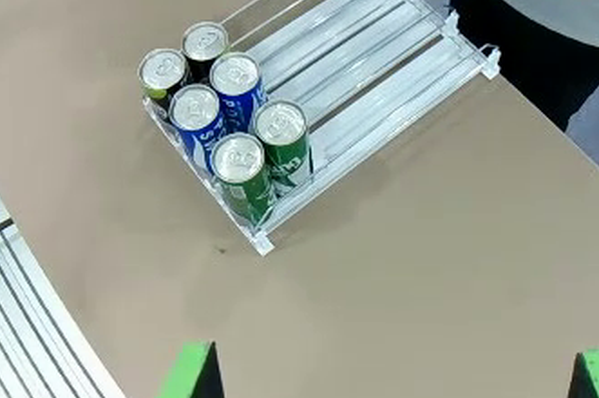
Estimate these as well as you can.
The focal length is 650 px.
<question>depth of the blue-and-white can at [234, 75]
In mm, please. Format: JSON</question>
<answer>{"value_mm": 640}</answer>
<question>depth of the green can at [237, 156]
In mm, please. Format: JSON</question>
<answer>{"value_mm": 607}</answer>
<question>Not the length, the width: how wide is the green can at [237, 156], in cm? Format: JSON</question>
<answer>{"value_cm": 4.8}</answer>
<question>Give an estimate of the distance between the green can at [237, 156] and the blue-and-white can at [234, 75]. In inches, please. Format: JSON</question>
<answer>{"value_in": 3.6}</answer>
